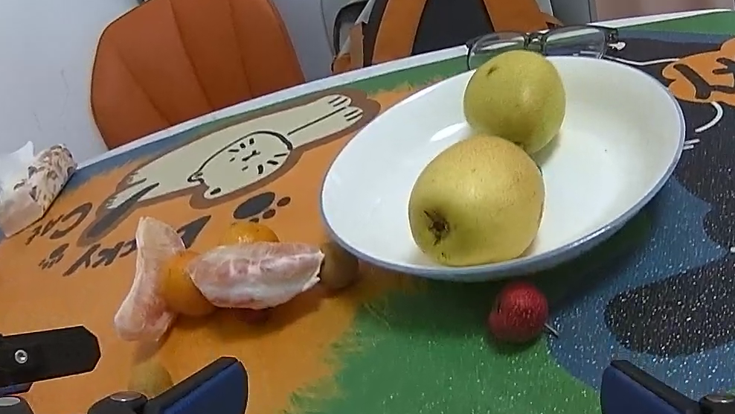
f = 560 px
- Does dragging the tissue box at pixel (18, 206) rightward take it away from the middle of the image?
- No
- To protect a centred gripper from the tissue box at pixel (18, 206), on which side should a bumper pad go, left or right?
- Left
